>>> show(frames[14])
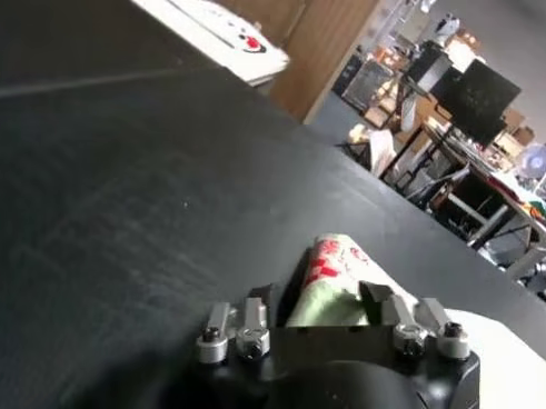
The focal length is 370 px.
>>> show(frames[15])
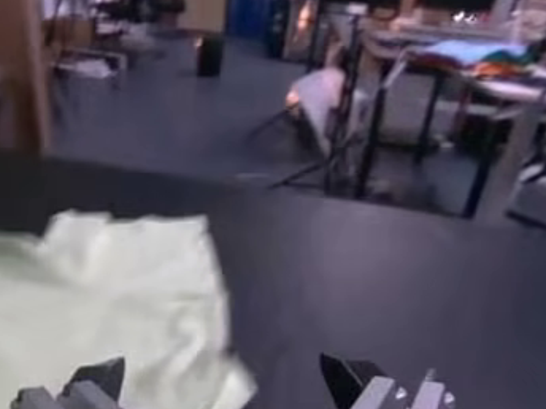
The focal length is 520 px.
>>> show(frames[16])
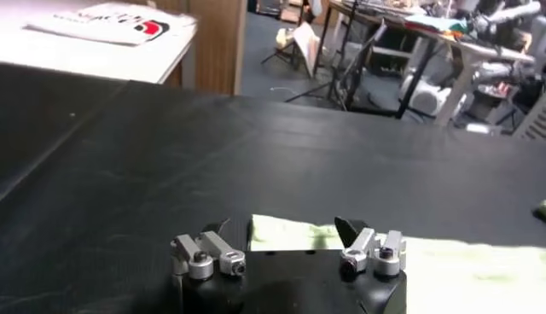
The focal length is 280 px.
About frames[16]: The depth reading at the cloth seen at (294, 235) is 249 mm.
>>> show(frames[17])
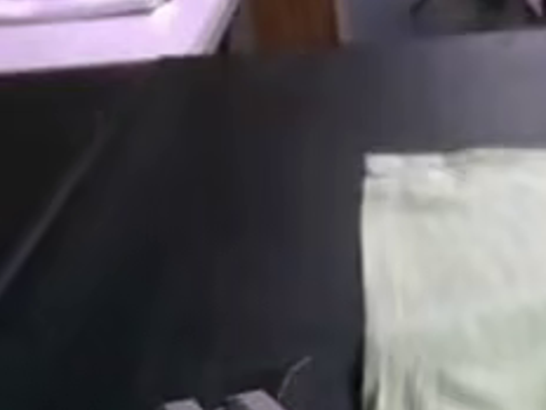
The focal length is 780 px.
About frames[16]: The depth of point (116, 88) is 374 mm.
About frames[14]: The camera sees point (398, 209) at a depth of 523 mm.
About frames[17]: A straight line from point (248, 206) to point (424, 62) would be 243 mm long.
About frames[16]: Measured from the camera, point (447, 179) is 338 mm away.
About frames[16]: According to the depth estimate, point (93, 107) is 328 mm from the camera.
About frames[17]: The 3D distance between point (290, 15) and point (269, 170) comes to 764 mm.
